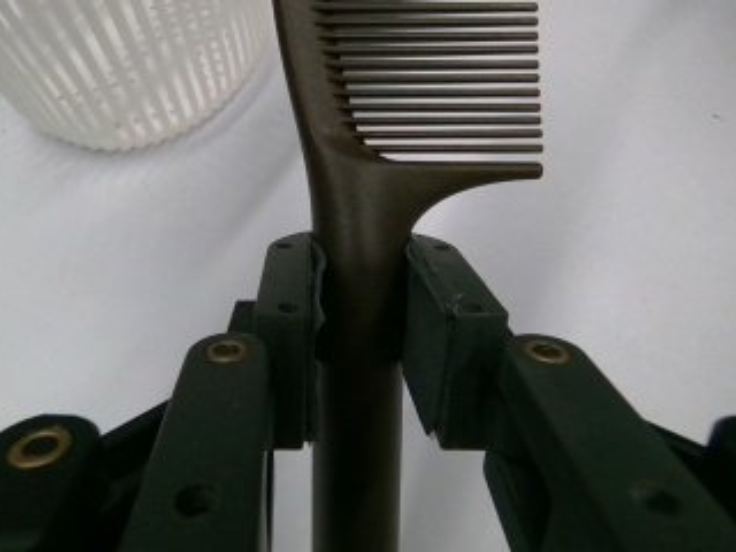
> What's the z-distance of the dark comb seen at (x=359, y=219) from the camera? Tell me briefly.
It's 9.8 cm away.
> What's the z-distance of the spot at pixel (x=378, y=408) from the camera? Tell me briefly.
It's 10.1 cm away.
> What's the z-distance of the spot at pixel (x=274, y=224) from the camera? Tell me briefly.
It's 19.5 cm away.
